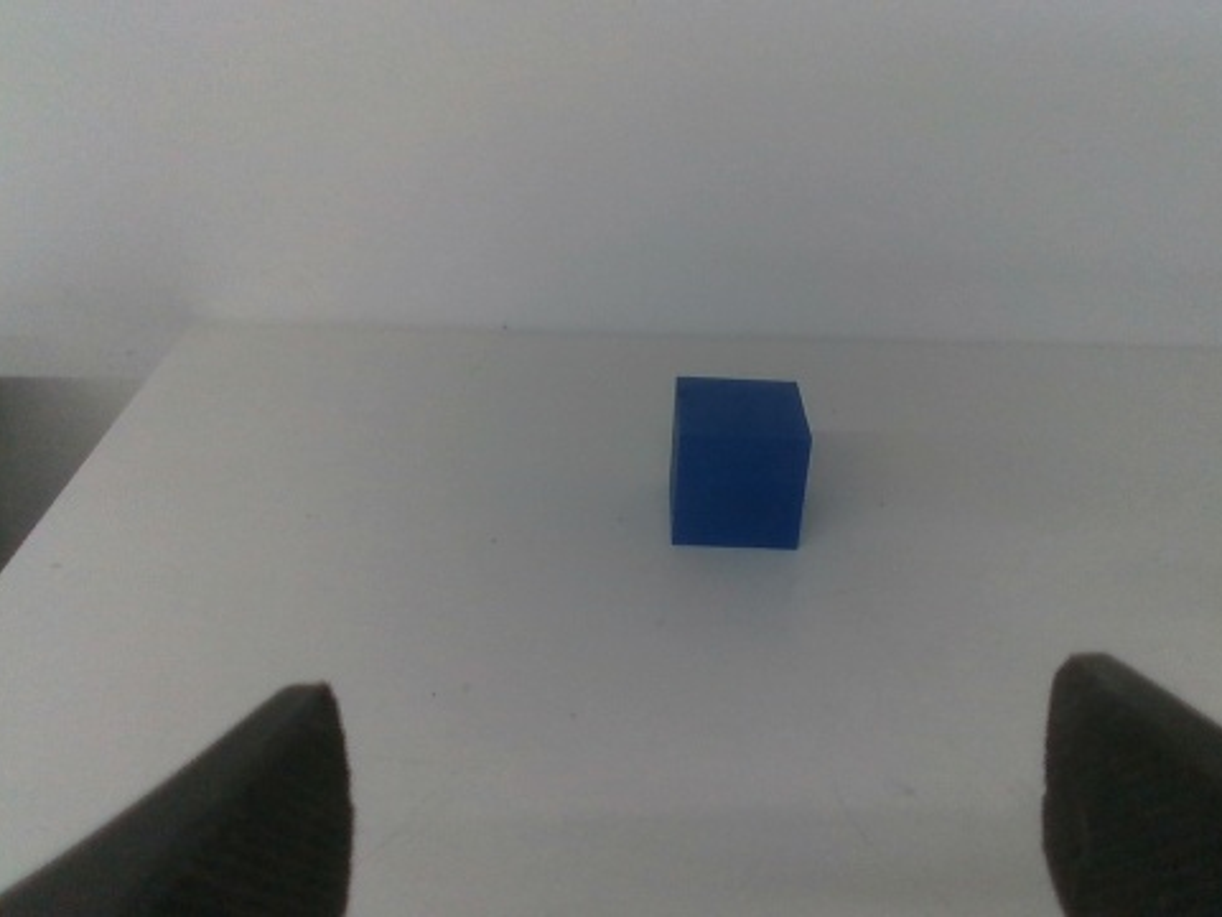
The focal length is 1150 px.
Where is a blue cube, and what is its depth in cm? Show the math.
Position in the image: (739, 454)
Endpoints: (736, 547), (745, 379)
Size in pixels = sqrt((745 - 736)^2 + (547 - 379)^2) = 168 px
True size ≈ 6.9 cm
Distance = focal length * true size / size in pixels = 1150 * 6.9 / 168 = 47.2 cm
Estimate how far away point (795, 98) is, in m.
0.592
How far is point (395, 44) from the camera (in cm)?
57.3
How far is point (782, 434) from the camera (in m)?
0.437
